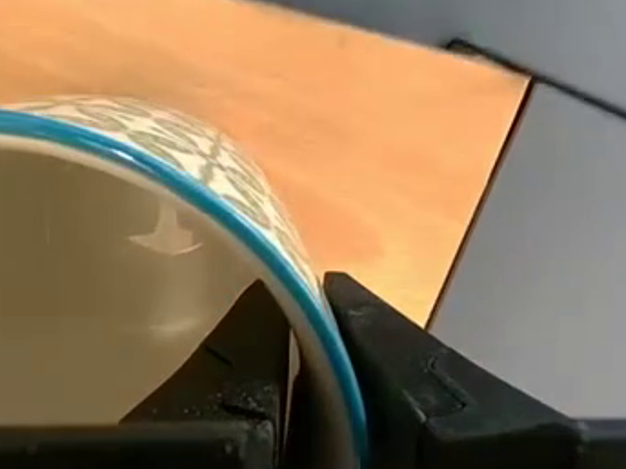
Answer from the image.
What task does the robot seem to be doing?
Picking up or placing a cup
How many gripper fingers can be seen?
Two
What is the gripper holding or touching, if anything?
The gripper has its fingers on either side of the wall of a round cup or bowl with a blue rim.
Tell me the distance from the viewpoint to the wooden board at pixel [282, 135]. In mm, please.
177 millimetres or so.
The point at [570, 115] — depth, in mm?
The point at [570, 115] sits about 232 millimetres away.
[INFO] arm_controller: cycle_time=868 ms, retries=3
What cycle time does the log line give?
The log line gives a cycle time of 868 ms.
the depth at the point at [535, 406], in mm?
It's about 64 millimetres away.
